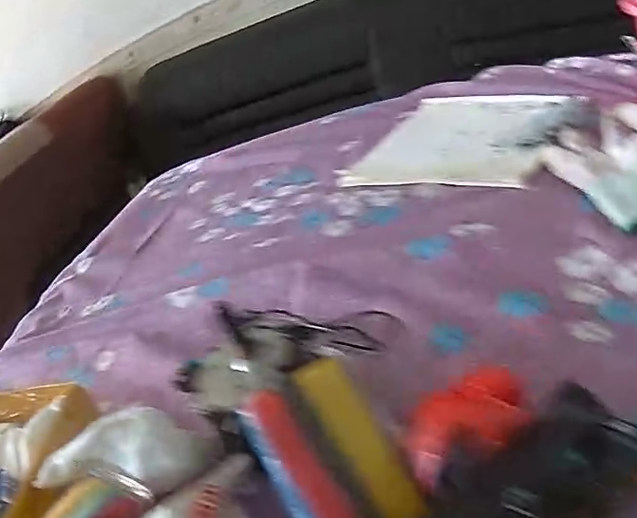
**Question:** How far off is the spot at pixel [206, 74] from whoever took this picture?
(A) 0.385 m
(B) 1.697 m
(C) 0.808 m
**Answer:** B

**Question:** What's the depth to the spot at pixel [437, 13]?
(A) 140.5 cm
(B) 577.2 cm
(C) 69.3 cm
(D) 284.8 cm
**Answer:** A

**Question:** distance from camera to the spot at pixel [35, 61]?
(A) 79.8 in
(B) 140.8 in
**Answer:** A

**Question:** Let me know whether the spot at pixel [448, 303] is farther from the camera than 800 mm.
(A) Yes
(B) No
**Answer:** B

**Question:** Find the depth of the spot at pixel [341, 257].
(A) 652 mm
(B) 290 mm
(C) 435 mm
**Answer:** C

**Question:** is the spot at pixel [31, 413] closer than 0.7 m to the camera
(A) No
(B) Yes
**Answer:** B

